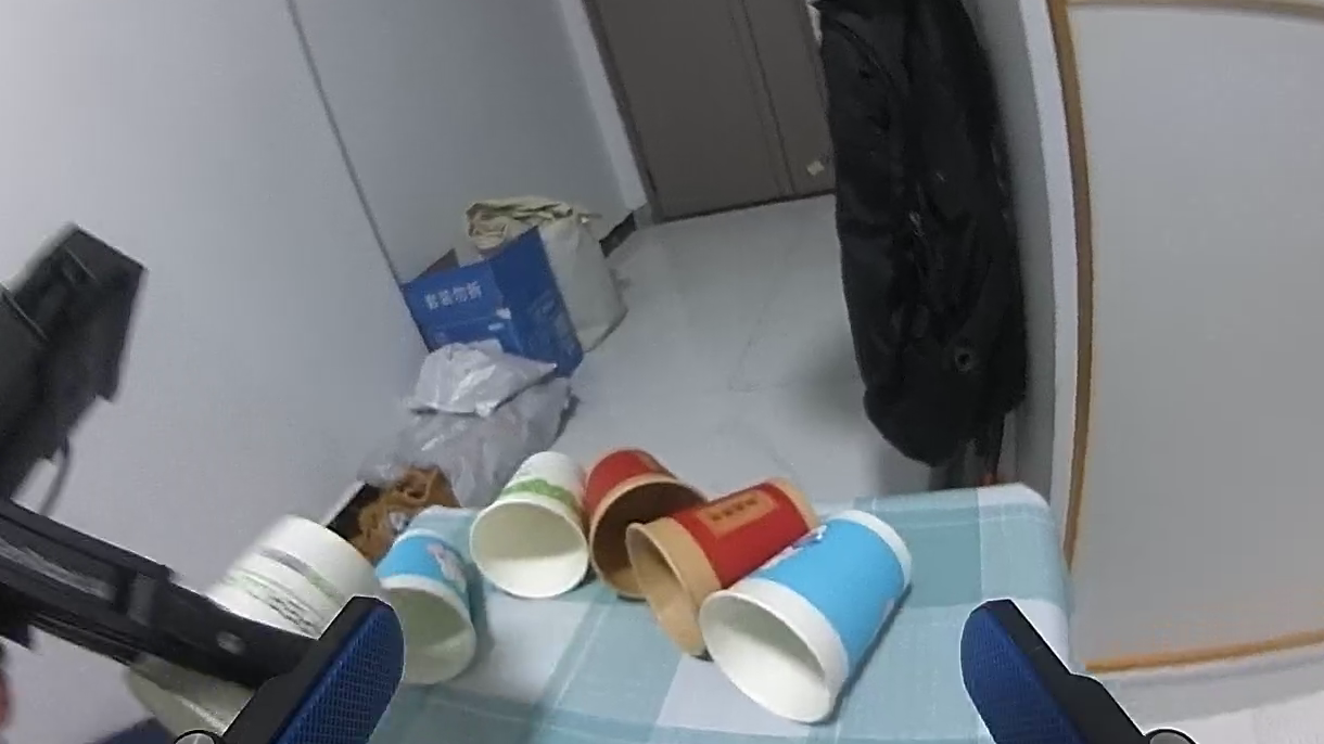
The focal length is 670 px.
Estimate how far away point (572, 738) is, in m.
0.296
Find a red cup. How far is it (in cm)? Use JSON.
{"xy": [683, 559], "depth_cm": 29.7}
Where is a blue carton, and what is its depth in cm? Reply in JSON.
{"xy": [508, 299], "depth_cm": 147.4}
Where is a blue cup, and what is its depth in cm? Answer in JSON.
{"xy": [798, 628], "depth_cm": 24.1}
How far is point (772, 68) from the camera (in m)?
2.298
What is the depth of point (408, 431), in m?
1.416
